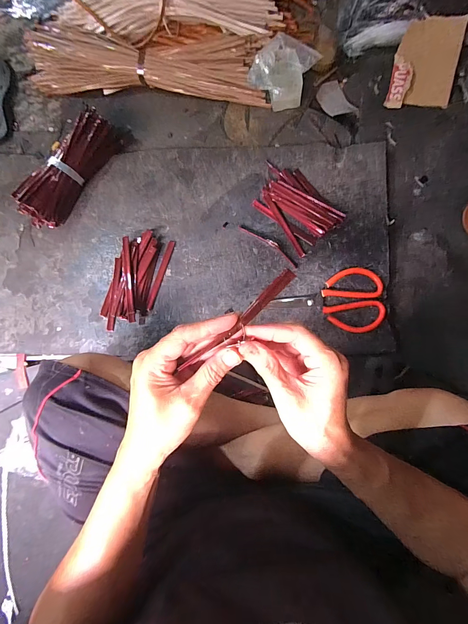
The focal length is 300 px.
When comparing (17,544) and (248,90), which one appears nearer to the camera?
(17,544)

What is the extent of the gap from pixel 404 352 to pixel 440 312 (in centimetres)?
10.1

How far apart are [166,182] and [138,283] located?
0.22m

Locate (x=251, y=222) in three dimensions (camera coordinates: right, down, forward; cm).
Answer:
(3.5, -17.7, 59.3)

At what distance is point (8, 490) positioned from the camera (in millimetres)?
549

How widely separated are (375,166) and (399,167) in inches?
2.75

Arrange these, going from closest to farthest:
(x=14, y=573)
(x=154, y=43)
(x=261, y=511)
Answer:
(x=261, y=511) < (x=14, y=573) < (x=154, y=43)

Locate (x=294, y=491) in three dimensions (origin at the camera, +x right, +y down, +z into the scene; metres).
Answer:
(0.085, 0.253, 0.422)

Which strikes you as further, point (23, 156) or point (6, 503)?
point (23, 156)

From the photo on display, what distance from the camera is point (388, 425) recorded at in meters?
0.39

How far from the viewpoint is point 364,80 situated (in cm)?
60.8

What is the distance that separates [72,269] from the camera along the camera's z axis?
61.7 cm

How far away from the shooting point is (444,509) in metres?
0.29

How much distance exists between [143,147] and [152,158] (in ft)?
0.13

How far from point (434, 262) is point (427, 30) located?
0.45 m

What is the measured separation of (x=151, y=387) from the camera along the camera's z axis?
247 mm

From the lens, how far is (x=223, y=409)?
467 millimetres

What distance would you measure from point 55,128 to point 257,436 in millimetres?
799

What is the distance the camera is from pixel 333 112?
644 millimetres

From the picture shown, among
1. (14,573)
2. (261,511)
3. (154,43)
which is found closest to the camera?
(261,511)

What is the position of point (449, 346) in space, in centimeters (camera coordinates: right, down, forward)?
(40.7, 6.6, 56.5)

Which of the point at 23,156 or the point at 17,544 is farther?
the point at 23,156

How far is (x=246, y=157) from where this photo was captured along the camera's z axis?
1.981 feet
